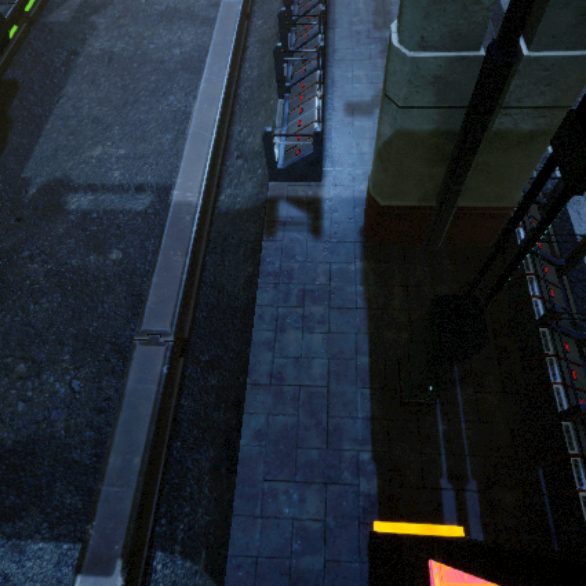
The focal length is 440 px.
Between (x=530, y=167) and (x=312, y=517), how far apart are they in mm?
5299

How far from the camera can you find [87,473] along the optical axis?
732 cm

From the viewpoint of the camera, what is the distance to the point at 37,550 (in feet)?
22.7

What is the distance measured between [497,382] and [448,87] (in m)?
4.15

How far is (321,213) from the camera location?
311 inches

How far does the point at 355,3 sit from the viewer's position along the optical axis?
35.2 ft

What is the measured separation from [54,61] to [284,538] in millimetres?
13284

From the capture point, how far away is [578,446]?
5.33 meters

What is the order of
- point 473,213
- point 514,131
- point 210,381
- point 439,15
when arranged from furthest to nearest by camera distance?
point 210,381 > point 473,213 > point 514,131 > point 439,15

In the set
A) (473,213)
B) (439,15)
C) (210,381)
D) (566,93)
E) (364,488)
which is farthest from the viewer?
(210,381)

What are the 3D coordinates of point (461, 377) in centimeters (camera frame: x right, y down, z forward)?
(245, 119, 647)

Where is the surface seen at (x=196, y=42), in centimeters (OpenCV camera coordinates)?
(-276, -723, 1214)

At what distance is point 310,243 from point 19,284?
5.92 meters

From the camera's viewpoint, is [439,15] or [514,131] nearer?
[439,15]

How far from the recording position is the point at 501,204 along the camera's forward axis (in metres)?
6.26

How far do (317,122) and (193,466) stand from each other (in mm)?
5912

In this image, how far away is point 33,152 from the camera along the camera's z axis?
1056 cm

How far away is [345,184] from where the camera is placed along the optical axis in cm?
816

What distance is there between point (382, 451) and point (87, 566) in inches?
162

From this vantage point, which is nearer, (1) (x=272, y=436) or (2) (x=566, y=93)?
(2) (x=566, y=93)

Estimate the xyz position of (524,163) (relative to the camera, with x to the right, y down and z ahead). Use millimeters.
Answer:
(3000, -1689, 5501)

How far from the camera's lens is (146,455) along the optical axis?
6664 millimetres

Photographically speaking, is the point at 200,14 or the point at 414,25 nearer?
the point at 414,25
